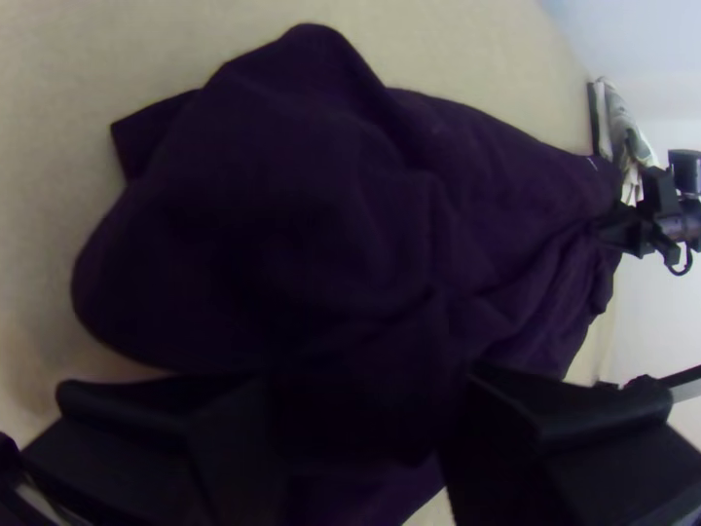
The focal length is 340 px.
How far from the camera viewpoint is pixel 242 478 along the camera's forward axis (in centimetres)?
5.7

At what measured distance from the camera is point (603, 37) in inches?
17.97

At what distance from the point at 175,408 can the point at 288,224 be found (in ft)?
0.19

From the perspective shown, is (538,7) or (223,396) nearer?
(223,396)

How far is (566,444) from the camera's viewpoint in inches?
1.53

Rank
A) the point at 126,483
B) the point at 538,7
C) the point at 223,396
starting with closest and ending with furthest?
the point at 126,483 < the point at 223,396 < the point at 538,7

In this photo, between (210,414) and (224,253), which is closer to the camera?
(210,414)

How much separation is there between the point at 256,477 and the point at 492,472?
53 millimetres

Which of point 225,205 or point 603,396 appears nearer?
point 603,396

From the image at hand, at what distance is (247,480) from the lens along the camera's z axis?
2.37 inches

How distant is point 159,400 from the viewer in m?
0.05

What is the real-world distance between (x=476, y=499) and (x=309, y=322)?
0.06 m

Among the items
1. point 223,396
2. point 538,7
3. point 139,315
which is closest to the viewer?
point 223,396

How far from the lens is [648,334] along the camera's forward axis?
94.4 cm

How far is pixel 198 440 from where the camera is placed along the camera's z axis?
42 mm

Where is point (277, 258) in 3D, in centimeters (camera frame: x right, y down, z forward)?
(-2.0, -0.1, 9.0)

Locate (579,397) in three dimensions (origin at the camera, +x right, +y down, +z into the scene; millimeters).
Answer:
(43, 26, 49)

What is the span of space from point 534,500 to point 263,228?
0.287ft

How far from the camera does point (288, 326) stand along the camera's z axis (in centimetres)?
8.9

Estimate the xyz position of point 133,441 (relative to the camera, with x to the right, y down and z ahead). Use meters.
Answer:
(-0.035, 0.028, 0.040)

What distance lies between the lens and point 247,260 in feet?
0.29

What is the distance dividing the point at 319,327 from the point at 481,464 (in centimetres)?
5.4
